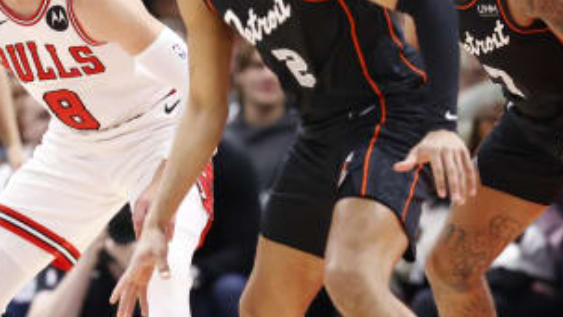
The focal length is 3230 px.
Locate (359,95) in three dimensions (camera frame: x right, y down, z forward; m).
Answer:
(0.24, -0.20, 10.02)

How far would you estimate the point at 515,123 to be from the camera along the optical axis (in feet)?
37.0

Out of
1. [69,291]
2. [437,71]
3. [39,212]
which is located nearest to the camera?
[437,71]

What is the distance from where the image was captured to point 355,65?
394 inches

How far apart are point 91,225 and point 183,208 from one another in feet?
1.71

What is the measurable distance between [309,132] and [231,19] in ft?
1.56

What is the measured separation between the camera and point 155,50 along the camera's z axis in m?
11.0

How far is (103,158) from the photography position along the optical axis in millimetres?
11419

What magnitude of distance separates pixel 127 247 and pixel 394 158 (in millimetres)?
5340

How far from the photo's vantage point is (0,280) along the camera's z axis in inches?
434

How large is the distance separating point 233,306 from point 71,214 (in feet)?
14.5

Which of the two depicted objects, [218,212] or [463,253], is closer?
[463,253]

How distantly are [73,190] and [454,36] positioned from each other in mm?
2356

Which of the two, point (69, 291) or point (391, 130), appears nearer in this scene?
point (391, 130)

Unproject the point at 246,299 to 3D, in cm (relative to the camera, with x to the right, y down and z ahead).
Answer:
(-11, 45, 1035)

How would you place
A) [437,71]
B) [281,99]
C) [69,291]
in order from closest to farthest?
1. [437,71]
2. [69,291]
3. [281,99]

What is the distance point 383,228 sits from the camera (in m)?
9.62

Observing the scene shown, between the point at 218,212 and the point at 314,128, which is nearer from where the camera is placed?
the point at 314,128

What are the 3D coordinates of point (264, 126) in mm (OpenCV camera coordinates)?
(-91, -172, 17594)

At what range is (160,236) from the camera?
382 inches

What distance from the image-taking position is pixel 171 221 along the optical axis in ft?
33.5

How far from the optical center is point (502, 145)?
445 inches

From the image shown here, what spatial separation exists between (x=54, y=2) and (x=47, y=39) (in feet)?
0.45
